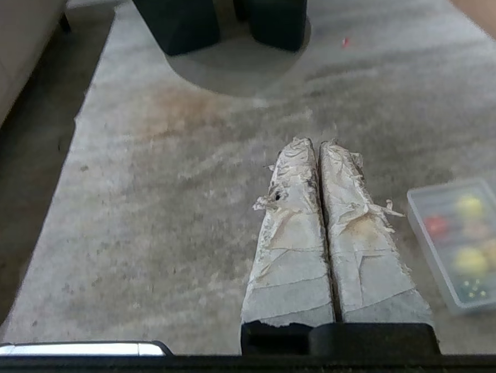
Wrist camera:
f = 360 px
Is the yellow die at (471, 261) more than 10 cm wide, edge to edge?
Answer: no
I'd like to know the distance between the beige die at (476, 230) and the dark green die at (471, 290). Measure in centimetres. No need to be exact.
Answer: 13 cm
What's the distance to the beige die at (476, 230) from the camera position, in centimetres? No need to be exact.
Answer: 75 cm
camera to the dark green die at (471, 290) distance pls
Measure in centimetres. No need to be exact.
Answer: 68 cm
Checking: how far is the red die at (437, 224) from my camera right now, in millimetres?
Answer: 770 mm
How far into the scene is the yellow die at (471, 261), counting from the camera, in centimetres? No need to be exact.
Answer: 71 cm
